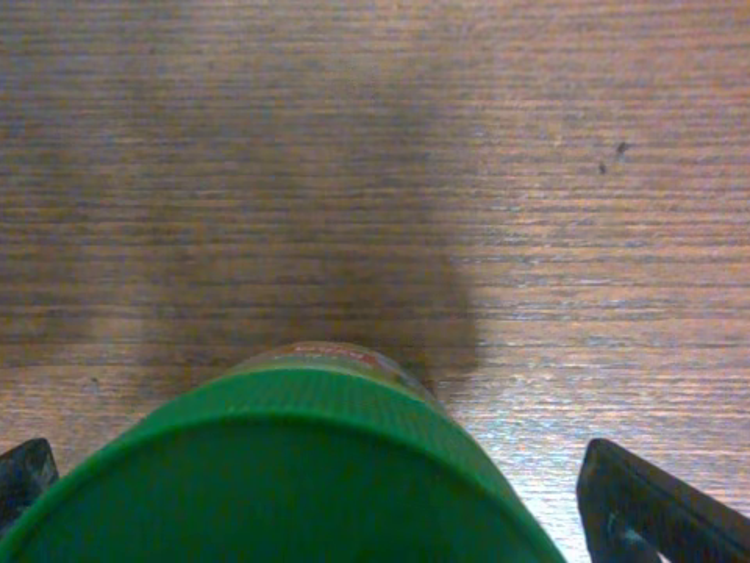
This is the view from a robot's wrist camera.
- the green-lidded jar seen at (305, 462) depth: 48 millimetres
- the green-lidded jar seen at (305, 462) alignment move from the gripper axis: left 1 millimetre / up 35 millimetres
